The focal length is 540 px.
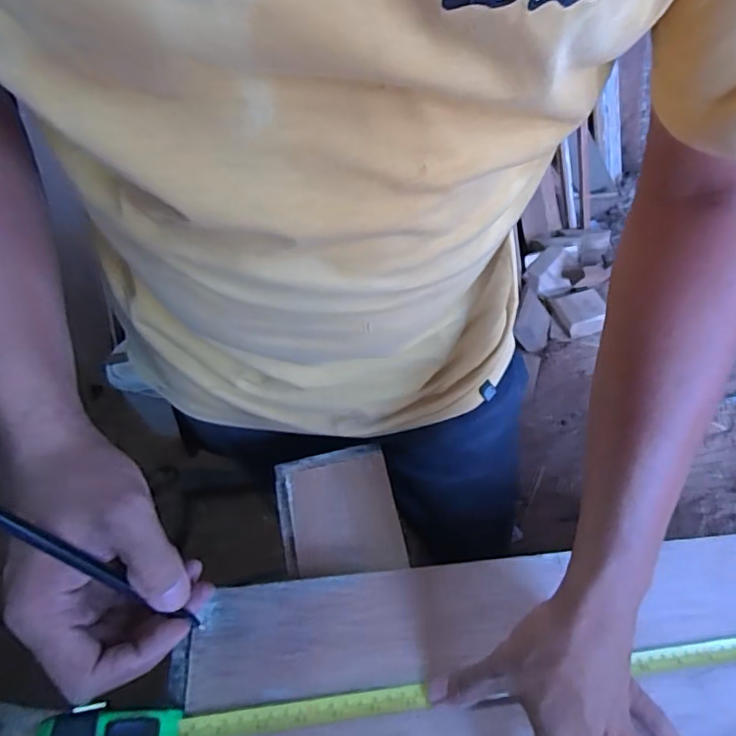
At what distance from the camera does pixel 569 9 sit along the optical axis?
169 millimetres

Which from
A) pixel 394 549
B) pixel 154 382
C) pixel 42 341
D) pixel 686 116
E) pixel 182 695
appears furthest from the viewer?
pixel 154 382

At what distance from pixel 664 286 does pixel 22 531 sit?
35.1 centimetres

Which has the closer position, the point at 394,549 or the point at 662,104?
the point at 662,104

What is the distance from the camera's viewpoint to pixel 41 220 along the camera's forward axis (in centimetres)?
36.2

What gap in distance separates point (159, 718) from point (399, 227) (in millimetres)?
336

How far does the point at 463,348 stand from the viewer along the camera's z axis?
0.45 metres

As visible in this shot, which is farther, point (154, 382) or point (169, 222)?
point (154, 382)

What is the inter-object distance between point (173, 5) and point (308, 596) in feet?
1.23

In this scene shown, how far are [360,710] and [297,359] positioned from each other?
0.25m

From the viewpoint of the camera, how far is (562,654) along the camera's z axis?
1.009 ft

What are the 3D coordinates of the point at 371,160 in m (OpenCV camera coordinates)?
(0.003, -0.086, 0.225)

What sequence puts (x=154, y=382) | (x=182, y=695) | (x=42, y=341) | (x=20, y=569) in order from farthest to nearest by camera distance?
1. (x=154, y=382)
2. (x=182, y=695)
3. (x=42, y=341)
4. (x=20, y=569)

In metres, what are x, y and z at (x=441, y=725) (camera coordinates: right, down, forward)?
(0.053, 0.249, 0.370)

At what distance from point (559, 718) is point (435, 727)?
9.8 cm

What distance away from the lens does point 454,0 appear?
168 mm

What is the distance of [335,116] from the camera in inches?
8.41

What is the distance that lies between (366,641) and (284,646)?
0.06 metres

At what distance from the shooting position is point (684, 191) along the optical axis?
27.9cm

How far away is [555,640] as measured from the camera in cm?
31.0

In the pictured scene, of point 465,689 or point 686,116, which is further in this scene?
point 465,689

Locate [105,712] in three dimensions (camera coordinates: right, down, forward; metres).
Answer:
(-0.150, 0.202, 0.333)

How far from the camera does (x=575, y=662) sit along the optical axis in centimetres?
30.6
